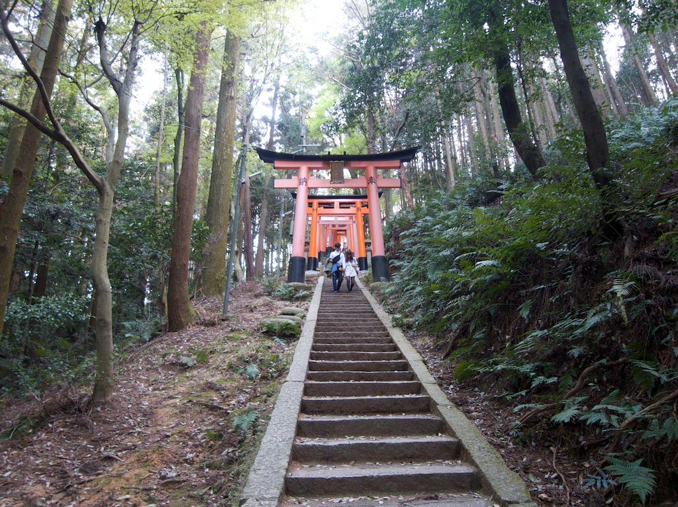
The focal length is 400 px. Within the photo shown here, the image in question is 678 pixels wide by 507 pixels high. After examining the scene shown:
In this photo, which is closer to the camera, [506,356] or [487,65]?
[506,356]

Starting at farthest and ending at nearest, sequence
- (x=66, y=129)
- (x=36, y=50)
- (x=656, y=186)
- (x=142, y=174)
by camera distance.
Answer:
1. (x=142, y=174)
2. (x=66, y=129)
3. (x=36, y=50)
4. (x=656, y=186)

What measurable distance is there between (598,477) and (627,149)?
4.31 m

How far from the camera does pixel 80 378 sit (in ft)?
20.0

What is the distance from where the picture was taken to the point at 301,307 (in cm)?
1038

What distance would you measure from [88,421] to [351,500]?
3.20 m

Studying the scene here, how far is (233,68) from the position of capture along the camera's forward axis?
38.5 ft

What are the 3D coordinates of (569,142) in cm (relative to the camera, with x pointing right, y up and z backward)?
(274, 131, -479)

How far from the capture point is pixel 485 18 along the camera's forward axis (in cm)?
733

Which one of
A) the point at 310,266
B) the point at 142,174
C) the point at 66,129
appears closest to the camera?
the point at 66,129

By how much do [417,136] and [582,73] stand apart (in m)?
13.8

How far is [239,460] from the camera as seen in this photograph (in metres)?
3.72

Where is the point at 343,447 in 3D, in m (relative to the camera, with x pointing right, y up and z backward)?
(0.04, -1.87, -3.88)

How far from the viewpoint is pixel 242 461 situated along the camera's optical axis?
3.68 metres

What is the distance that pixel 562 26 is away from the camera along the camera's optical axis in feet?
14.7

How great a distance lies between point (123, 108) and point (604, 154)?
19.0 feet

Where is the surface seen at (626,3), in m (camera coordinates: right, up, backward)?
(4.12, 3.58, -5.77)

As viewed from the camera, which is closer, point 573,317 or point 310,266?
point 573,317

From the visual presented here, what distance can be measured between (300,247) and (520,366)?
10.6 m

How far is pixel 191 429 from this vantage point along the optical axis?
459cm

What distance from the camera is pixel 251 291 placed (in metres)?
13.4

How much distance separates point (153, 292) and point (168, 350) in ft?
28.5

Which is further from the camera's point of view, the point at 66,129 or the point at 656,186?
the point at 66,129
